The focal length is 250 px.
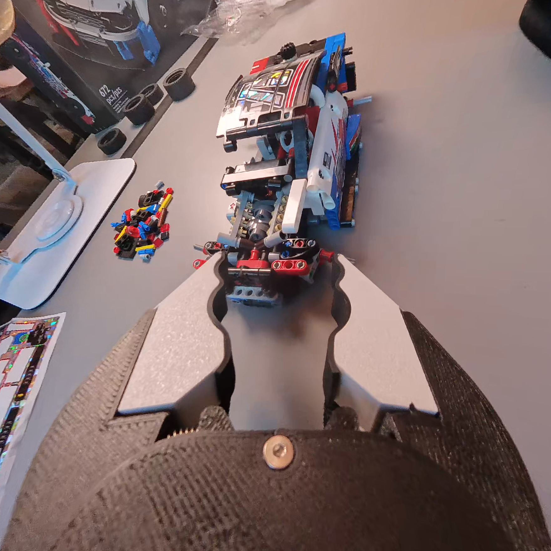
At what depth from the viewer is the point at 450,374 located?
0.069 metres

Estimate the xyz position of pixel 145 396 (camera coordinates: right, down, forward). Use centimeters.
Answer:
(-3.2, 3.0, 6.4)

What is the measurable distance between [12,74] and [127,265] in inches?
66.76

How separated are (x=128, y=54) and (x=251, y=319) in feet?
1.676

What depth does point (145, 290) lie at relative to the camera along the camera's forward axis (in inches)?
9.26

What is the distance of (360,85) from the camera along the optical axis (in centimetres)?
25.7

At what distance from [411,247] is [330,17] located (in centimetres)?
37.5

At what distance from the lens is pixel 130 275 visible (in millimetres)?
252

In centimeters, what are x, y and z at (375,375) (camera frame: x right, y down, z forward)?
(2.7, 2.7, 6.9)

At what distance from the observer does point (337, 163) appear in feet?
0.570

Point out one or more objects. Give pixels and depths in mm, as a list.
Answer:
- desk (451, 205): 166 mm
- lego car (288, 160): 166 mm

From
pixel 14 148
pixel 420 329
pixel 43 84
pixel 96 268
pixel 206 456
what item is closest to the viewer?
pixel 206 456

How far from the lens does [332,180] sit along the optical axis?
16.4 cm

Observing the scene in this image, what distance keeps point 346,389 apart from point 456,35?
1.130 ft

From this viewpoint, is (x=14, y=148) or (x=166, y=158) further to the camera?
(x=14, y=148)

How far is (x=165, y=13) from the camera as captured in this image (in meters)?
0.440

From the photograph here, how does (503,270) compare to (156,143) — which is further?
(156,143)

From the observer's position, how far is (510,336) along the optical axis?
124 mm
